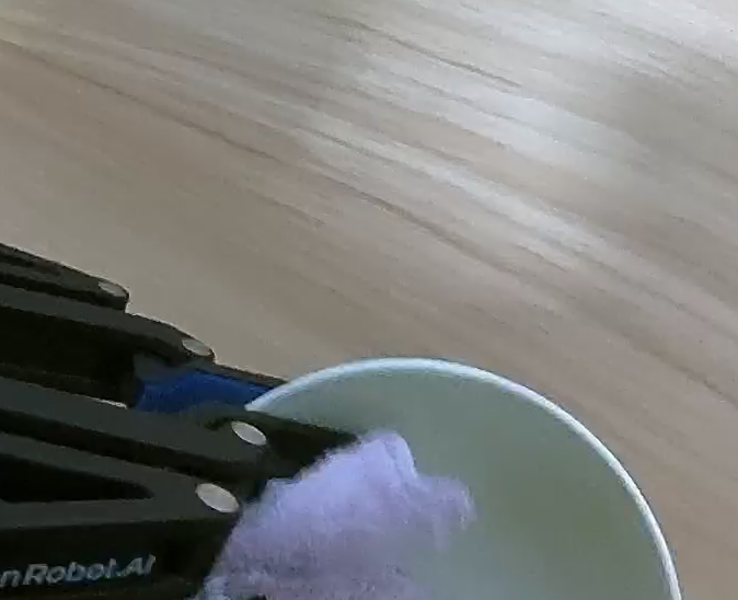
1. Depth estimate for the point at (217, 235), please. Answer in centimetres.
Looks like 29.1 centimetres.
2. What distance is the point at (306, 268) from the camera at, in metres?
Roughly 0.277 metres.
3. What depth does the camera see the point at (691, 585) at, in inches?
Approximately 8.2 inches.
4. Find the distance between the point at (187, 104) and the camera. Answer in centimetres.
Estimated at 31.6 centimetres.
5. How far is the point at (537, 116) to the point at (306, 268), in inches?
About 3.6 inches apart.
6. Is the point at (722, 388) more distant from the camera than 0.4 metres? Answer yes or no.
no
